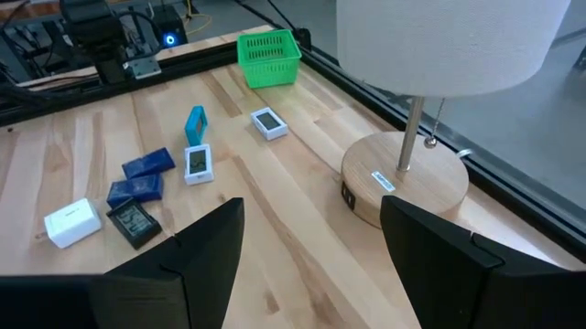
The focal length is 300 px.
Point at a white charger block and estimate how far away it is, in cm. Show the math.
Location: (71, 223)
Edges: (64, 207), (80, 239)
Span in pixels = √((80 − 64)² + (239 − 207)²) = 36 px
True span ≈ 4.1 cm
Depth = focal length × true span ÷ span in pixels = 300 × 4.1 ÷ 36 = 34.2 cm
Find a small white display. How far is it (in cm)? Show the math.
Location: (267, 122)
Edges: (259, 131), (278, 116)
Span in pixels = √((278 − 259)² + (131 − 116)²) = 24 px
True span ≈ 3.9 cm
Depth = focal length × true span ÷ span in pixels = 300 × 3.9 ÷ 24 = 48.8 cm
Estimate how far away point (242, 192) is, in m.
0.378
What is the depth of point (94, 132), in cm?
49.6
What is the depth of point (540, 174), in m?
1.497
